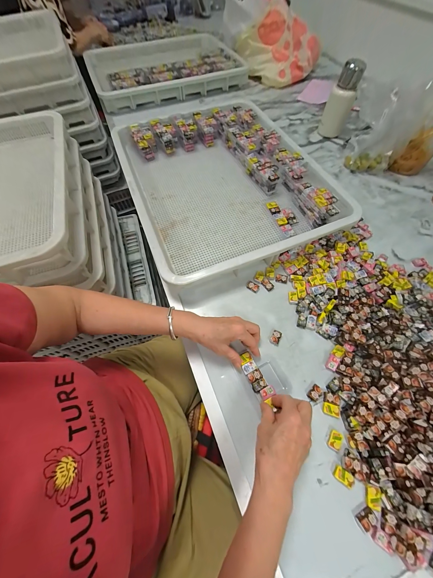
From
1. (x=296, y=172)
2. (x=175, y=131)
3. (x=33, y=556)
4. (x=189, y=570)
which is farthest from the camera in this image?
(x=175, y=131)

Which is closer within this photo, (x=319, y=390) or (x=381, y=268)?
(x=319, y=390)

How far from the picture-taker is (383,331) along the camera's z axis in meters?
0.401

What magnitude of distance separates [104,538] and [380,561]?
0.357m

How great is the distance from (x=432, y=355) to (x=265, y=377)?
276 millimetres

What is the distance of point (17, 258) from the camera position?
34.8 centimetres

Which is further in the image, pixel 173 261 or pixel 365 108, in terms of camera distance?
pixel 365 108

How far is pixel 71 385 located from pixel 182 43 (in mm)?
1572

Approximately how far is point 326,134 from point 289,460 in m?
0.955

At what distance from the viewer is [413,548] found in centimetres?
28.0

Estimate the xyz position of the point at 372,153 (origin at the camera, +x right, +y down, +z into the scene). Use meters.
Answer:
(0.483, -0.420, 0.668)

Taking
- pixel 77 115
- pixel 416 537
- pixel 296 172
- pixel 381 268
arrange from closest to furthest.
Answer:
pixel 416 537, pixel 381 268, pixel 296 172, pixel 77 115

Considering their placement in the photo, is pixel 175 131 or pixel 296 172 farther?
pixel 175 131

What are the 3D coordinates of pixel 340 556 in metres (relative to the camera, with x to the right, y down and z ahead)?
(0.164, 0.355, 0.287)

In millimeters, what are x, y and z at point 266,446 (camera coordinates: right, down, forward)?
(63, 199, 273)

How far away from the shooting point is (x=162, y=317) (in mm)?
354

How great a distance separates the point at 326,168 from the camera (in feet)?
2.270

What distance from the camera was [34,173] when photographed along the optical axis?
21.58 inches

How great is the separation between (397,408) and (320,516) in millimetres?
196

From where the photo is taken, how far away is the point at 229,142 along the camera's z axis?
0.665 meters

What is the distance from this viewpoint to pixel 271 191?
1.891ft

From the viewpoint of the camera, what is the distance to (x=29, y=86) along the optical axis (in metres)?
0.634

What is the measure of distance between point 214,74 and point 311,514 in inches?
51.80
